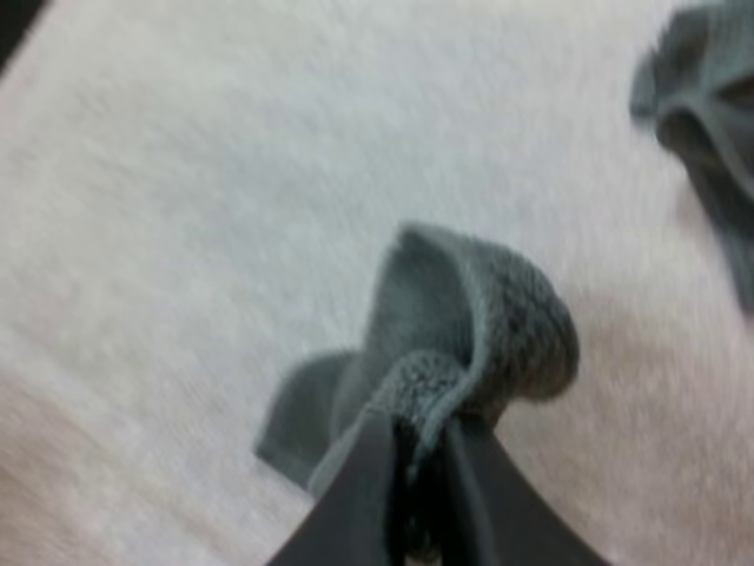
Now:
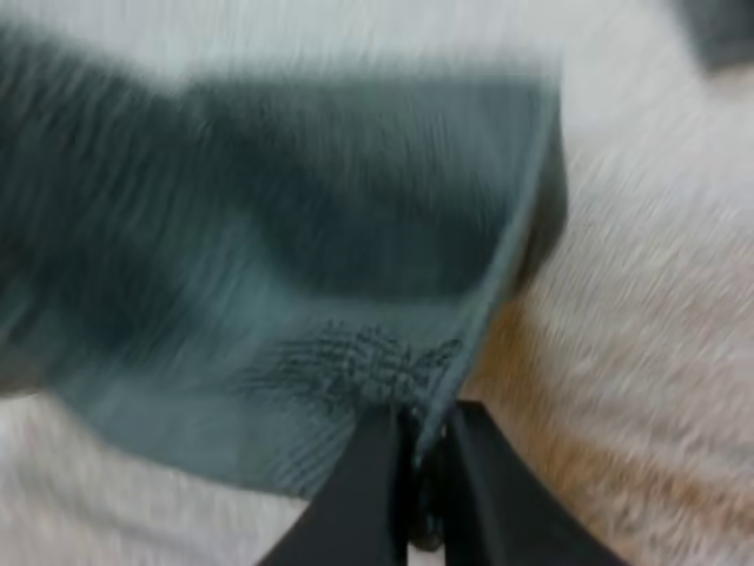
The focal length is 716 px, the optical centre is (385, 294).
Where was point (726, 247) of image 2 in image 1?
out of view
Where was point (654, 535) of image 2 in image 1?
out of view
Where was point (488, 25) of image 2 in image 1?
[583, 210]
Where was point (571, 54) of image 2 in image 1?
[654, 246]
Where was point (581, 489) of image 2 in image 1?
out of view
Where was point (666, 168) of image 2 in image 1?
[727, 361]
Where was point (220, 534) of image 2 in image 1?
out of view
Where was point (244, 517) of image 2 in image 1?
out of view
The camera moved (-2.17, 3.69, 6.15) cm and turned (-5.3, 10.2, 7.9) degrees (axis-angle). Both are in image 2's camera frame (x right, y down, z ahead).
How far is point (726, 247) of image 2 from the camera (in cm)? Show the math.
In image 1: out of view, so can't triangulate
Depth: about 31.5 cm
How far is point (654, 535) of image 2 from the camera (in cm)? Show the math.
In image 1: out of view, so can't triangulate
Depth: about 29.1 cm
